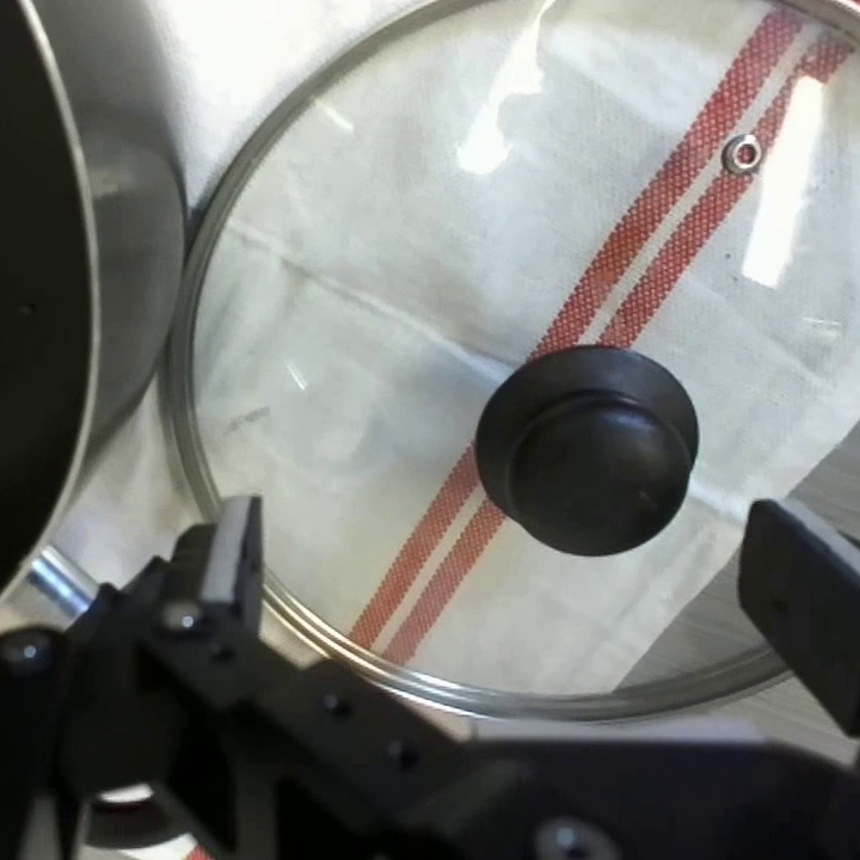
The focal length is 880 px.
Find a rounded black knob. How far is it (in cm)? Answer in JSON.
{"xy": [589, 422], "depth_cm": 22.2}
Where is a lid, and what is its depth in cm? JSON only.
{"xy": [610, 266], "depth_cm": 25.6}
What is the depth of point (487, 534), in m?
0.299
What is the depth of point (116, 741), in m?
0.111
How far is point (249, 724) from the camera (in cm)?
9.4
